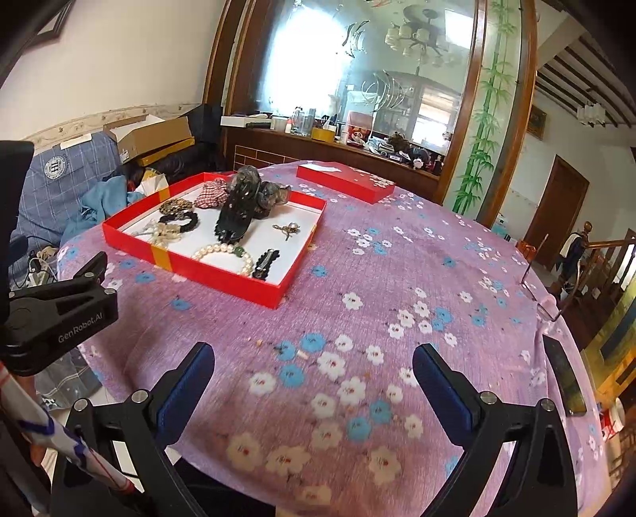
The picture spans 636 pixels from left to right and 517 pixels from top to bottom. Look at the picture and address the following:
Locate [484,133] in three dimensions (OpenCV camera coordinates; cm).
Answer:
(77.4, -64.3, 76.5)

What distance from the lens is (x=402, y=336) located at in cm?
23.5

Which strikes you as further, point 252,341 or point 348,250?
point 348,250

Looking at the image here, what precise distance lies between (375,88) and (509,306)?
1.13 meters

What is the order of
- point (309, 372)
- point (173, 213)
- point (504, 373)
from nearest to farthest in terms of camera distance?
point (309, 372) < point (504, 373) < point (173, 213)

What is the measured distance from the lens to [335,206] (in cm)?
51.1

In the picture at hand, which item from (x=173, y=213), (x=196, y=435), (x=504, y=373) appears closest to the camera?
(x=196, y=435)

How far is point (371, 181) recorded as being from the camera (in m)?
0.66

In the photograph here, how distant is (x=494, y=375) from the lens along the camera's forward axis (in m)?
0.20

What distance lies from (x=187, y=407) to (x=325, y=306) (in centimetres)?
18.9

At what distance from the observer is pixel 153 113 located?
1095 mm

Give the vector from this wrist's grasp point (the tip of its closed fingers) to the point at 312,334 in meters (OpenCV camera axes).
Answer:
(-0.002, 0.017, 0.087)

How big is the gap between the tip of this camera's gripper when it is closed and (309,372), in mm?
66

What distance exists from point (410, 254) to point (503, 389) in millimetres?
269

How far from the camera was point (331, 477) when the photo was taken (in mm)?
112

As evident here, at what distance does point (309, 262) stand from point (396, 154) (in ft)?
2.80

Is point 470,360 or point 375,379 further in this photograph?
point 470,360

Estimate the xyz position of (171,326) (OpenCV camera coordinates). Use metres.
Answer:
(-0.122, 0.044, 0.180)

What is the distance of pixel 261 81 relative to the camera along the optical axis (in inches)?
45.77

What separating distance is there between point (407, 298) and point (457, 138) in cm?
88.0

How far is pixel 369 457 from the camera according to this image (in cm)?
12.6

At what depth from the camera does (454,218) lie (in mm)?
719

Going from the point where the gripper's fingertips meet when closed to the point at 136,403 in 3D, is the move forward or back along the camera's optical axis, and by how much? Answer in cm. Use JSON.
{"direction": "back", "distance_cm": 7.4}

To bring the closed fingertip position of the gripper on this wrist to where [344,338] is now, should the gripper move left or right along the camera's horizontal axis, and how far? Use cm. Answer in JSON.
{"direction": "right", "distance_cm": 2.7}

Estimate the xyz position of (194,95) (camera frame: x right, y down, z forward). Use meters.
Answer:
(-0.892, -1.345, 1.298)

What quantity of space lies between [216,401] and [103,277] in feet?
0.41

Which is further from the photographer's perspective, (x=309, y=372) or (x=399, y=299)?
(x=399, y=299)
